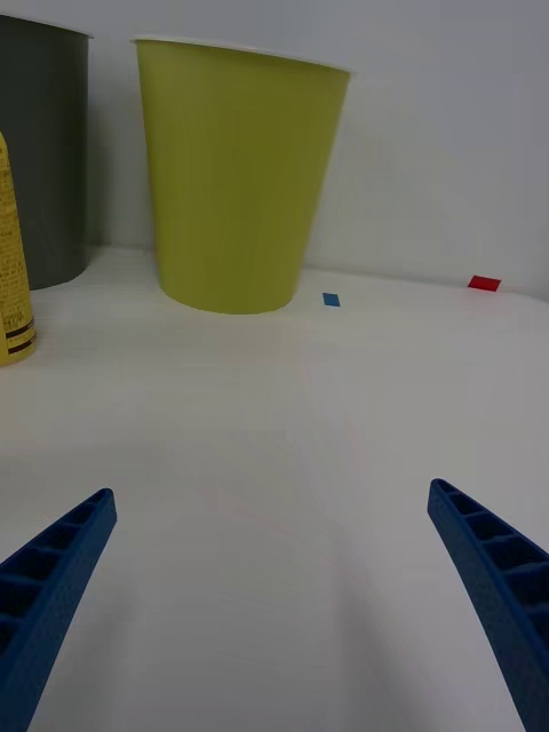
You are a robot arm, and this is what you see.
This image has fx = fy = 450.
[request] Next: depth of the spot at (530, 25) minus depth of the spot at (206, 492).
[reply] ~22.5 centimetres
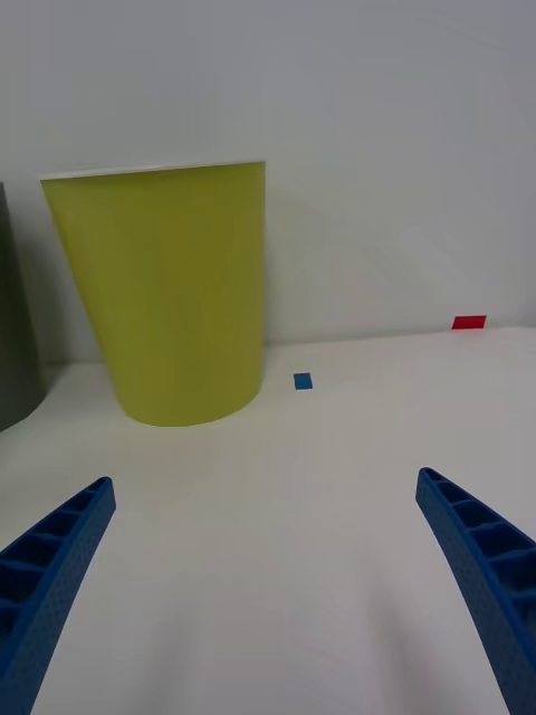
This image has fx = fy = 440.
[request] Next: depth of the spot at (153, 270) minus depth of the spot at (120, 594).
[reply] ~8.9 centimetres
